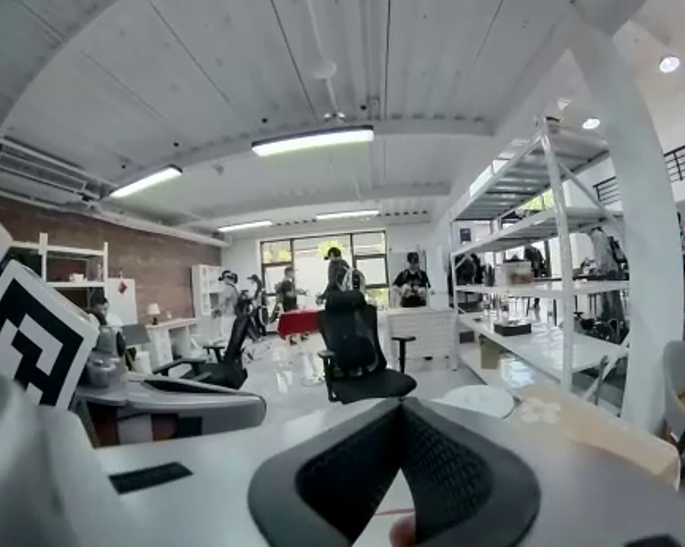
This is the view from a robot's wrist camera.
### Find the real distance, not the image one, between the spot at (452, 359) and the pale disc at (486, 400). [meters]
about 2.64 m

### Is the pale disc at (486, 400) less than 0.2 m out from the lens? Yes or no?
no

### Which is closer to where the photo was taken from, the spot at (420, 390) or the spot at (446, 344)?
the spot at (420, 390)

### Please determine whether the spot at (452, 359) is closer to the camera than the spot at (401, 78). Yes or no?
no

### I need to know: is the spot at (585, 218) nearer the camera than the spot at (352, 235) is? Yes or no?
yes

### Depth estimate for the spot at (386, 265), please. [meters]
about 4.61 m

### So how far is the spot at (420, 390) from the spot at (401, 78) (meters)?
about 2.99 m

